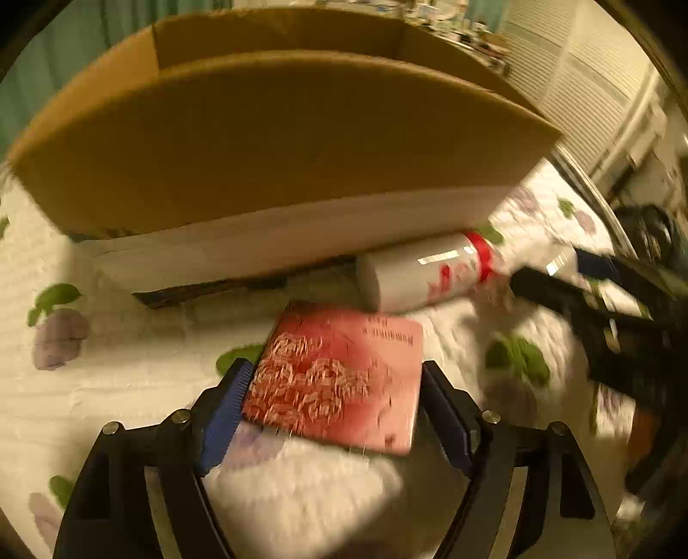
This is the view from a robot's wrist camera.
(1) what depth is the spot at pixel [428, 383] at
(Unit: millimetres) Leave out the unit.
Solution: 98
(2) Is the spot at pixel [380, 405] nearer the camera than the spot at pixel [356, 153], or is it the reverse?
Solution: spot at pixel [356, 153]
(3) Depth to the spot at pixel [177, 267], please. (Unit: millimetres) Leave out the unit.
Solution: 83
(4) What distance is the spot at pixel [464, 277] from the camera at in millimetres? Leave out the unit.
Solution: 127
(5) What's the depth to the spot at pixel [398, 437] in millimetres? Leave out the unit.
Solution: 85
(6) need distance the spot at pixel [177, 267] to the spot at pixel [398, 437]
(Unit: millimetres) Leave out the unit.
Solution: 101
(7) Give me the range from the camera to the spot at pixel [240, 223]. (Unit: millimetres) Leave out the unit.
Solution: 75
